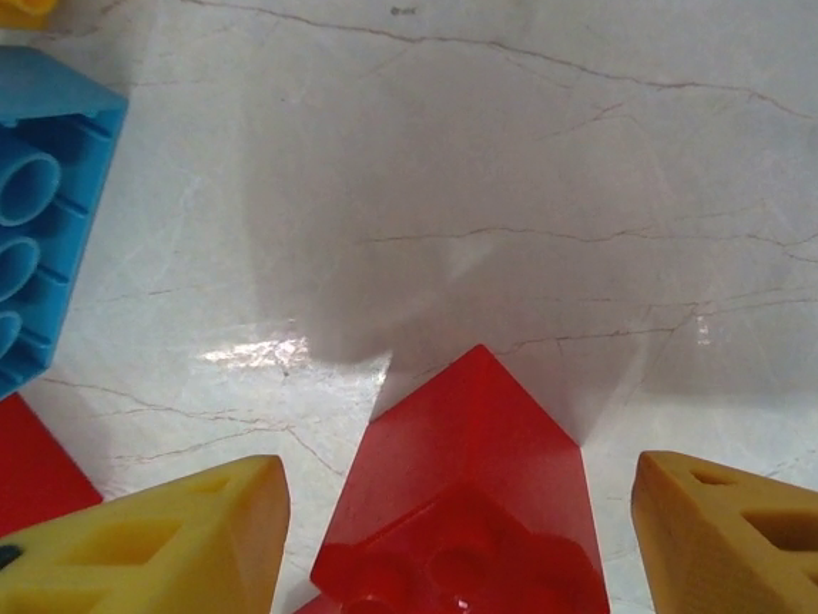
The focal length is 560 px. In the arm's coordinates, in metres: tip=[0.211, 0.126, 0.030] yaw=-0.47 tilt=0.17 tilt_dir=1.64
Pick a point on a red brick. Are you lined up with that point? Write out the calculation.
Red brick: pixel (465, 445)
Spot straight below the gripper: (458, 485)
Offset right in the image ~ 0.002 m
Offset up in the image ~ 0.014 m
Image right, in the arm's axes = (cos(yaw), sin(yaw)) = (cos(-0.47), sin(-0.47)) = (0.892, -0.453)
Image up, in the arm's axes = (-sin(yaw), cos(yaw)) = (0.453, 0.892)
Move = offset right * image right + offset up * image up = 0.002 * (0.892, -0.453) + 0.014 * (0.453, 0.892) = (0.008, 0.012) m
Goal = tip + move = (0.211, 0.126) + (0.008, 0.012) = (0.219, 0.138) m
Length of the move = sqrt(0.008**2 + 0.012**2) = 0.014 m
Lined up (within 0.02 m)? 0.014 < 0.02, so yes
